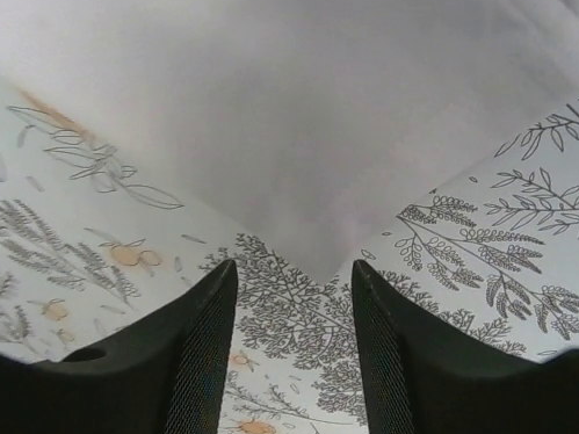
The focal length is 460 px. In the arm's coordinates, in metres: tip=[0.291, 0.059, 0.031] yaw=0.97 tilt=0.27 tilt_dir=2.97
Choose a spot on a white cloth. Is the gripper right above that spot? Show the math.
White cloth: pixel (305, 77)
Spot straight below the gripper: (300, 231)
Error right in the picture ≈ 0.003 m
Error up in the picture ≈ 0.058 m
Picture right, in the arm's axes = (cos(yaw), sin(yaw)) = (cos(0.97), sin(0.97)) = (0.565, 0.825)
Picture up, in the arm's axes = (-sin(yaw), cos(yaw)) = (-0.825, 0.565)
Move = error right × picture right + error up × picture up = 0.003 × (0.565, 0.825) + 0.058 × (-0.825, 0.565) = (-0.046, 0.035) m
New position = tip + move = (0.291, 0.059) + (-0.046, 0.035) = (0.245, 0.094) m
Distance to move = √((-0.046)² + 0.035²) = 0.058 m
Lined up (within 0.02 m)? 0.058 ≥ 0.02, so no
